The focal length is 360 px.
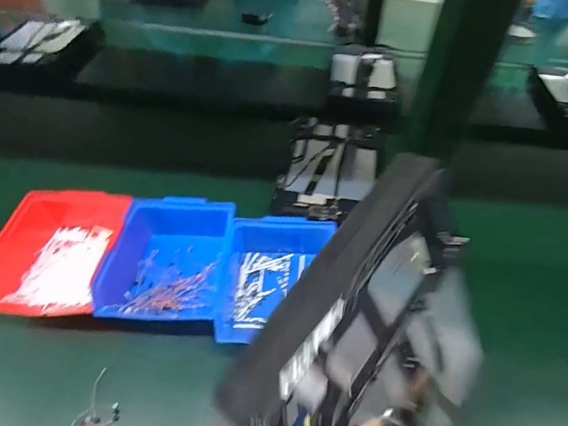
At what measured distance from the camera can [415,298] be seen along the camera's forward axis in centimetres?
19.1

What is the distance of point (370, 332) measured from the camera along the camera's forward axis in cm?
17.2

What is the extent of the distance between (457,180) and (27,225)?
3.236 feet

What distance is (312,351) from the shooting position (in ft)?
0.456

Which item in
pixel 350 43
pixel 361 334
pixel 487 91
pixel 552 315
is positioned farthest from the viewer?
pixel 487 91

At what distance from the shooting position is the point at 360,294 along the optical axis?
0.508 feet

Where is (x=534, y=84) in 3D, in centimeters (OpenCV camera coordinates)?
(60.3, -30.9, 81.1)

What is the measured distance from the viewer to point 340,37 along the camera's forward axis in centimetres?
95.5

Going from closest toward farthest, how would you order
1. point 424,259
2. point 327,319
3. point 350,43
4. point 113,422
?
point 327,319 < point 424,259 < point 113,422 < point 350,43

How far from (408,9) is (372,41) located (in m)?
0.104

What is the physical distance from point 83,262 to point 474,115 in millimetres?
1205

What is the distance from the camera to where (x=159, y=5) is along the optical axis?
3.367ft

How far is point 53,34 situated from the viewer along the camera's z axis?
832 mm

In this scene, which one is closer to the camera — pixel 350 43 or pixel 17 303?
pixel 17 303

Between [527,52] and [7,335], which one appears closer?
[7,335]

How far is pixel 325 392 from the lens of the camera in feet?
0.501

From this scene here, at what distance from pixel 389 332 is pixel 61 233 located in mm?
457

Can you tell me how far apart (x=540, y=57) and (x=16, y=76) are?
1.458 metres

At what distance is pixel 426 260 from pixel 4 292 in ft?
1.450

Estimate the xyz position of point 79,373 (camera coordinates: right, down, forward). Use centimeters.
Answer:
(-23.7, 18.9, 45.2)

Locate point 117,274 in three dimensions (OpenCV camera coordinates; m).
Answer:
(-0.176, 0.066, 0.408)

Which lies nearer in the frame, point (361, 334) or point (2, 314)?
point (361, 334)

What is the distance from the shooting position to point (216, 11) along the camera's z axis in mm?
1106
